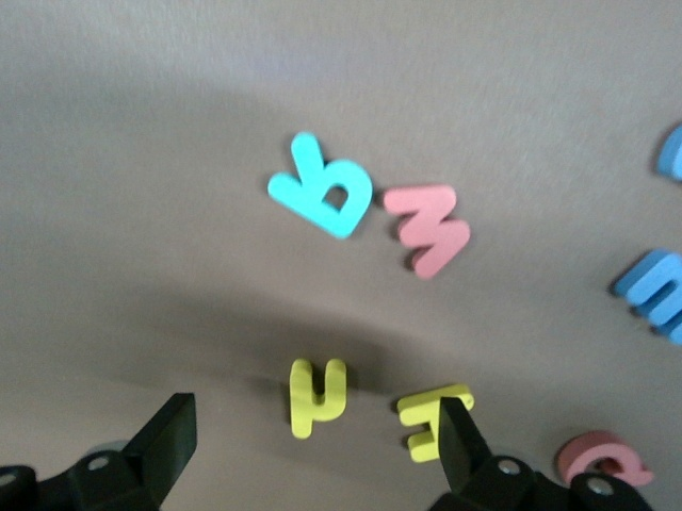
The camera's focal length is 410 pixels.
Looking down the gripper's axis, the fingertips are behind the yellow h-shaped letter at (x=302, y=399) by 7 mm.
